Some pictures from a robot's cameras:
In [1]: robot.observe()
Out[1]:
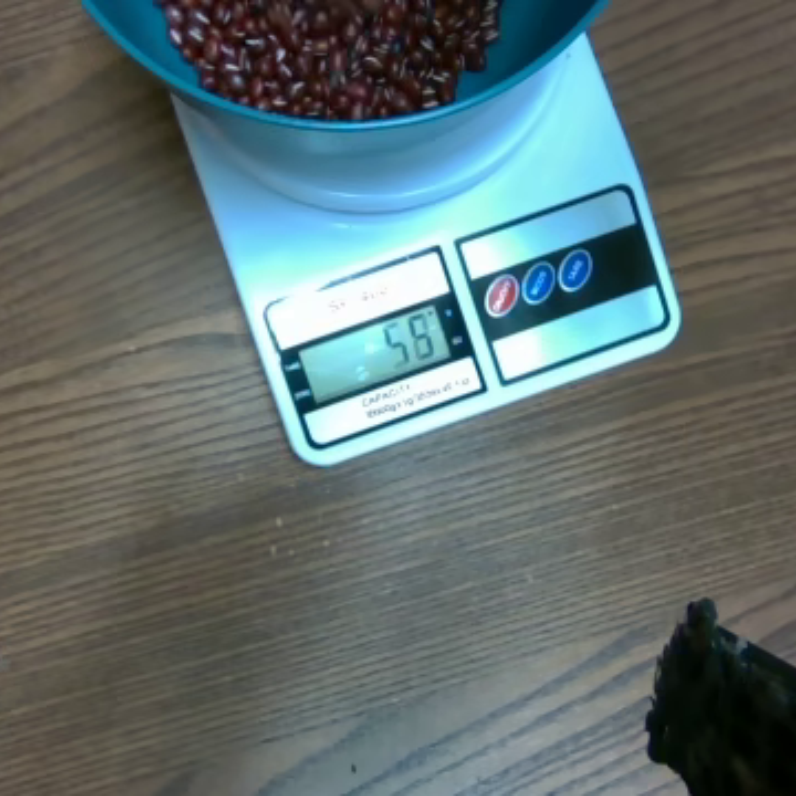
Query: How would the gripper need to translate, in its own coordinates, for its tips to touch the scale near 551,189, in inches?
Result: 3 in right, then 1 in up, then 8 in forward
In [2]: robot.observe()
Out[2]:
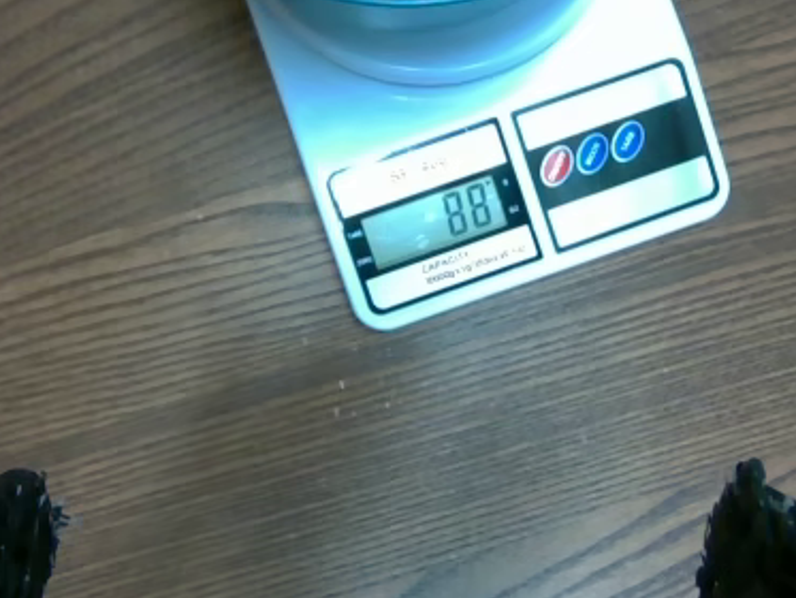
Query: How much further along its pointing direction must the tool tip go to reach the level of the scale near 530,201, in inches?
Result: about 7 in
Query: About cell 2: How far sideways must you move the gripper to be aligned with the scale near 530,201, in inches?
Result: 2 in right
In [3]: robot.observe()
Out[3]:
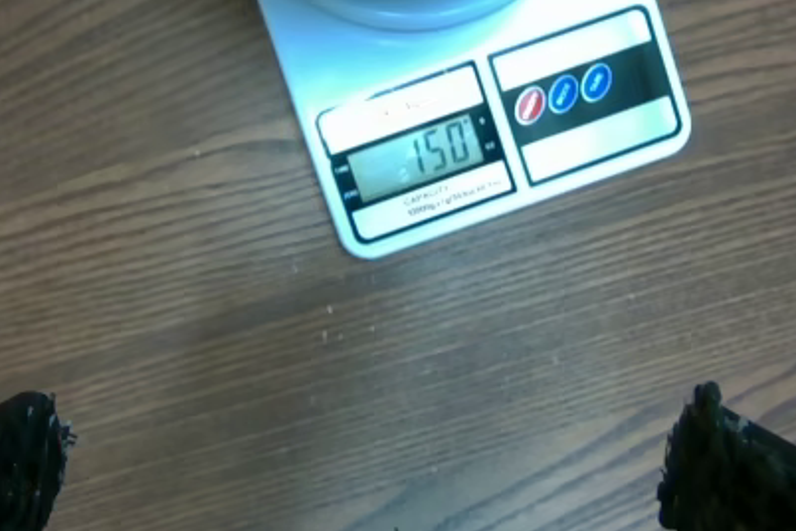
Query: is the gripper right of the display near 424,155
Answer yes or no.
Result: no
